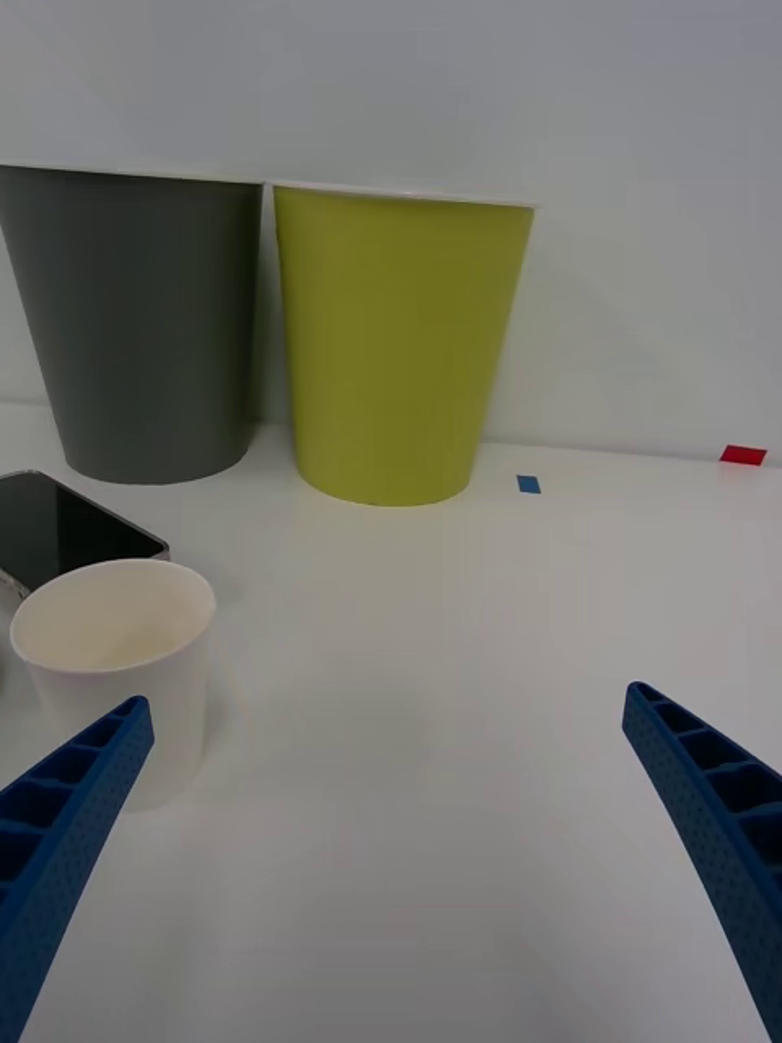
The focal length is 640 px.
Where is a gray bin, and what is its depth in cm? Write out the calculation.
Pixel: (142, 323)
Edges: (116, 480), (131, 176)
Size in pixels = sqrt((131 - 116)**2 + (480 - 176)**2) = 304 px
Physical size ~ 22.8 cm
Distance from the camera = focal length * physical size / size in pixels = 640 * 22.8 / 304 = 48.0 cm
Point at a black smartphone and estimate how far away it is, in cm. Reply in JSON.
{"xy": [41, 530], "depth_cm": 37.6}
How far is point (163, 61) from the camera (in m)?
0.529
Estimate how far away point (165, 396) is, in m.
0.489
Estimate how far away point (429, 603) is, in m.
0.405
